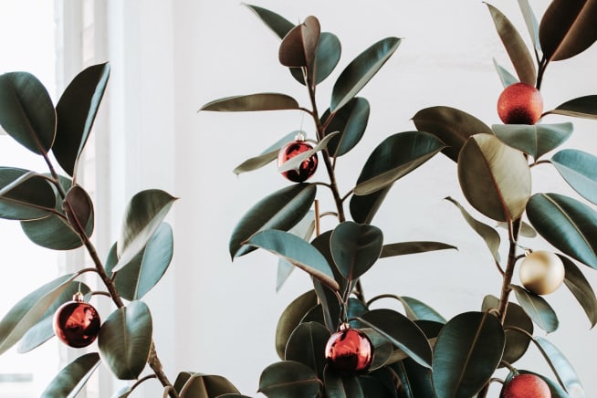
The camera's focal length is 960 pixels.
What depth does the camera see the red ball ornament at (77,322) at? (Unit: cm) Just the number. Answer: 121.6
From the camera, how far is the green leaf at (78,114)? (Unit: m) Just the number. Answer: 1.247
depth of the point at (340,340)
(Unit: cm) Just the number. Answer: 120.1
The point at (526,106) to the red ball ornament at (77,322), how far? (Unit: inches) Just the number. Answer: 25.2
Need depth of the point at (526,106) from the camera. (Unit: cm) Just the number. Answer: 123.9
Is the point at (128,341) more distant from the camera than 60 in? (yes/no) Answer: no
